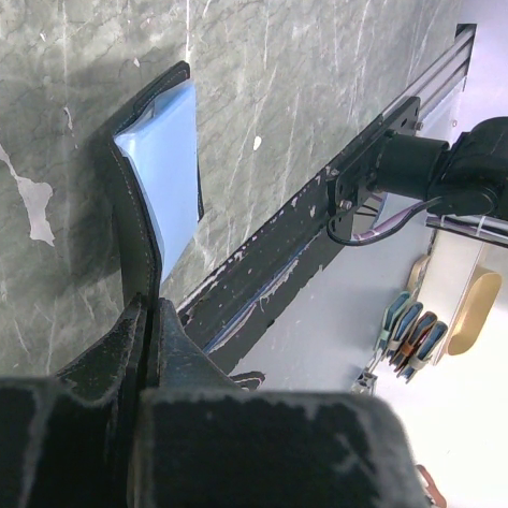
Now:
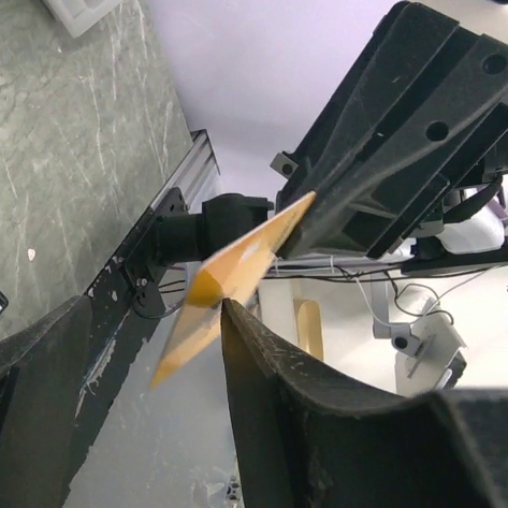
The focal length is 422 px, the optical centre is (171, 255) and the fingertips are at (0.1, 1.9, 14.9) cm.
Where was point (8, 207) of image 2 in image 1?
[253, 79]
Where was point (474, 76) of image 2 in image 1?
out of view
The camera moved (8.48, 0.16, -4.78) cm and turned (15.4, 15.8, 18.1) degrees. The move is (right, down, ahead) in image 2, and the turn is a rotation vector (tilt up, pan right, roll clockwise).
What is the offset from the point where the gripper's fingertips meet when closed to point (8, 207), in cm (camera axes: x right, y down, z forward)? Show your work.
Match in image 1: (253, 79)
Lens distortion: small
Corrected for the turn = (253, 79) rotated by (-15.4, -15.8, -18.1) degrees = (98, 203)
Parallax in x = 98 - 8 = 90 px
Pixels from centre = 98 - 171 = -73 px
Depth = (focal length * move right - pixels from centre * move ahead) / parallax = (422 * 8.48 - (-73) * (-4.78)) / 90 = (3578.56 - 348.94) / 90 = 3229.62 / 90 = 35.9 cm
Right of the camera = (x - centre x) * depth / focal length = (8 - 171) * 35.9 / 422 = -13.9 cm
Down from the camera = (y - centre y) * depth / focal length = (207 - 255) * 35.9 / 422 = -4.1 cm
From the fingertips = (right, down, depth) - fingertips = (-13.9, -4.1, 35.9) - (0.1, 1.9, 14.9) = (-14.0, -6.0, 21.0) cm
Is that point where the fingertips would close? no
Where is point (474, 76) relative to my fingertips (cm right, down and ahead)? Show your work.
Match in image 1: out of view, so can't triangulate
Depth by eye: about 16.3 cm
Right of the camera = (x - centre x) * depth / focal length = (474 - 171) * 16.3 / 422 = 11.7 cm
Down from the camera = (y - centre y) * depth / focal length = (76 - 255) * 16.3 / 422 = -6.9 cm
From the fingertips = (right, down, depth) - fingertips = (11.7, -6.9, 16.3) - (0.1, 1.9, 14.9) = (11.6, -8.8, 1.4) cm
Is that point where the fingertips would close? no
